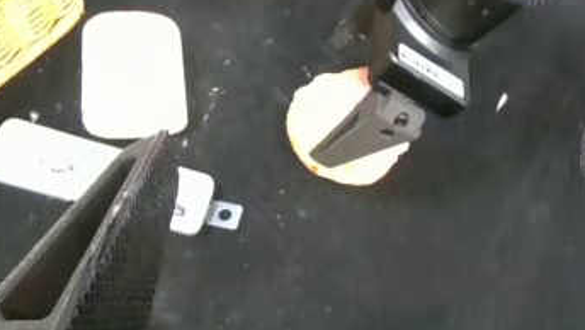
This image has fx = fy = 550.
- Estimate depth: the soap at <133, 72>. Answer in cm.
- 36.2 cm
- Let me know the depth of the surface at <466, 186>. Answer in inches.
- 14.5 in
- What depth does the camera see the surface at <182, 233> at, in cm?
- 32.7 cm
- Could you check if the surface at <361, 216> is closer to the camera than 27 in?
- Yes
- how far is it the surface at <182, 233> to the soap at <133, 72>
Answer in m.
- 0.112 m
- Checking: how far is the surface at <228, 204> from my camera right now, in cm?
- 33.8 cm
